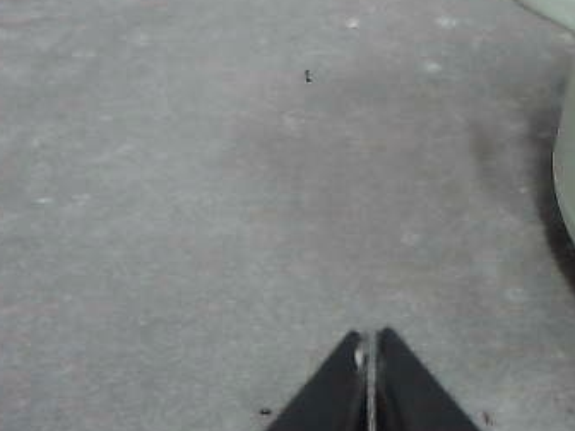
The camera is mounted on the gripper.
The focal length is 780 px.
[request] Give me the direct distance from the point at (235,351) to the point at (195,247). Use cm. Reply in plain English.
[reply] It's about 6.6 cm.
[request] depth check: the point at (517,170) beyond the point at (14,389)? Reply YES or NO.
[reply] YES
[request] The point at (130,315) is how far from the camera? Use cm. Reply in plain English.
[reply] It's roughly 31.1 cm from the lens.
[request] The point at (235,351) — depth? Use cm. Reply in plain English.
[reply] Approximately 29.2 cm.
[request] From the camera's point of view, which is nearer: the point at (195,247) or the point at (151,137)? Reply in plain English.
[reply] The point at (195,247) is closer to the camera.
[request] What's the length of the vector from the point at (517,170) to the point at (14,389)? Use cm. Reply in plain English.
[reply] That's roughly 24.1 cm.
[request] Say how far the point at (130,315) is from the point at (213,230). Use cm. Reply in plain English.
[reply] My estimate is 5.8 cm.
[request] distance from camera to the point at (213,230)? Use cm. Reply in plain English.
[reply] It's about 35.2 cm away.
